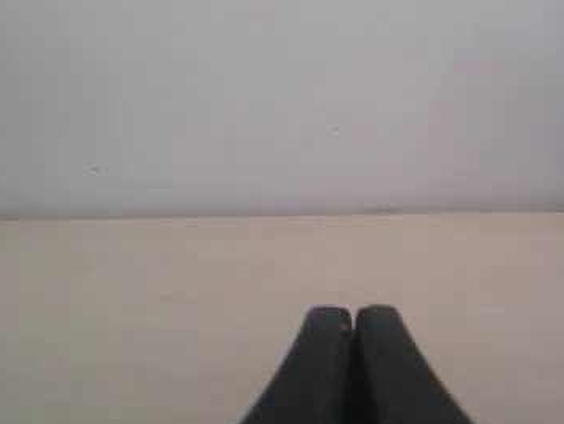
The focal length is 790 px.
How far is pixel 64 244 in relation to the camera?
0.657 meters

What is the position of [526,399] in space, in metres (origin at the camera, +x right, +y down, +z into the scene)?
(0.147, 0.112, 0.475)

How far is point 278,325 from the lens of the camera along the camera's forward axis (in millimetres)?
547

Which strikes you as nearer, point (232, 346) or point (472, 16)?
point (232, 346)

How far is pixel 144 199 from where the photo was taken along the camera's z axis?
28.13 inches

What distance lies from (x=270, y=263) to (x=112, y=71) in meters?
0.207

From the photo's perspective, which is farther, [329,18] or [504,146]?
[504,146]

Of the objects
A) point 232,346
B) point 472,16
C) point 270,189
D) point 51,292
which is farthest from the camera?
point 270,189

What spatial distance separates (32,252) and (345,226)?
25.4cm

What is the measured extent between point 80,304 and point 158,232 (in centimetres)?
11.7

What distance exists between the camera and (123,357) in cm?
51.7

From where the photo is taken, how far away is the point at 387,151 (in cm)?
70.6

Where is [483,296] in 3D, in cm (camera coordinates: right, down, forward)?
(14.9, 6.3, 58.0)

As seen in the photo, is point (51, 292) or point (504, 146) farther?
point (504, 146)

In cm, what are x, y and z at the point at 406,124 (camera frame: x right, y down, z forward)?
(11.1, -7.8, 69.4)

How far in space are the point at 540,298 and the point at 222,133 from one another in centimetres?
29.8

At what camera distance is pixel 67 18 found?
2.092 ft

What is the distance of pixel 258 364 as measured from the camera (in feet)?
1.669

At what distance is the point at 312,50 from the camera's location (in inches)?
25.87

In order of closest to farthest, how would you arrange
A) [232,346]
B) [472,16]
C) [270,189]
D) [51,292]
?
[232,346] → [51,292] → [472,16] → [270,189]

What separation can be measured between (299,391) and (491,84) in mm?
630

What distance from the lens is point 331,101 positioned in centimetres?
68.0

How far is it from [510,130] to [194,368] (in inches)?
14.53
